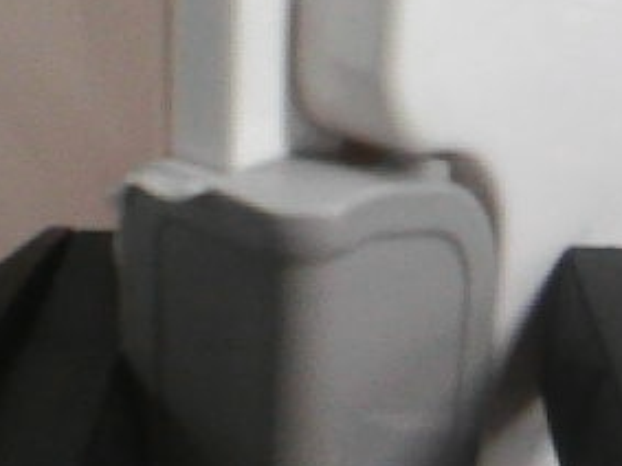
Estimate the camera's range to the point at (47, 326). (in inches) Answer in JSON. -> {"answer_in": 3.8}
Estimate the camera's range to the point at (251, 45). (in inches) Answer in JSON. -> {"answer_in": 3.5}
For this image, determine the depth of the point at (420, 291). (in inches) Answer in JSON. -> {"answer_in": 3.7}
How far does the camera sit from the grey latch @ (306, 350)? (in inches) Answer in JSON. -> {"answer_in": 3.4}
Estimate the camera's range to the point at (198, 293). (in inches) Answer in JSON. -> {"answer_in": 3.5}
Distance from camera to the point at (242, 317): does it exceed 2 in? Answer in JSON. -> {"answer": true}
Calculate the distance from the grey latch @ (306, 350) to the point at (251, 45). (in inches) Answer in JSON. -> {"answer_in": 1.0}
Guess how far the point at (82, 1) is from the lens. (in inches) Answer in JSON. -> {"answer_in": 3.9}
